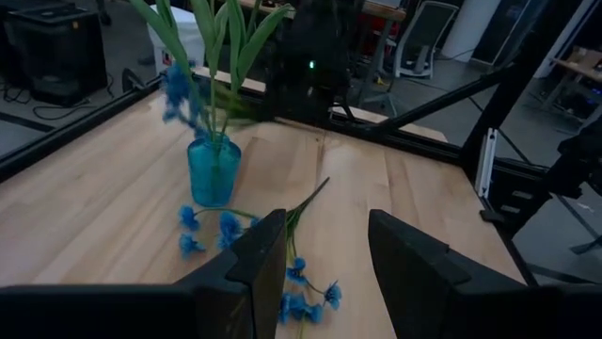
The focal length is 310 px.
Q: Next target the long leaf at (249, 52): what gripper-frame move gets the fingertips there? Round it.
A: left 6 centimeters / up 6 centimeters / forward 22 centimeters
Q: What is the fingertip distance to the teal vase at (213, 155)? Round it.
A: 31 centimeters
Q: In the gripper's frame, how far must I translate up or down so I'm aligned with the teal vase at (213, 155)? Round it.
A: down 6 centimeters
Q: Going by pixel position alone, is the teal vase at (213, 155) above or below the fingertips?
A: above
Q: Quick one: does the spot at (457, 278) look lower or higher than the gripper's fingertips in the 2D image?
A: lower
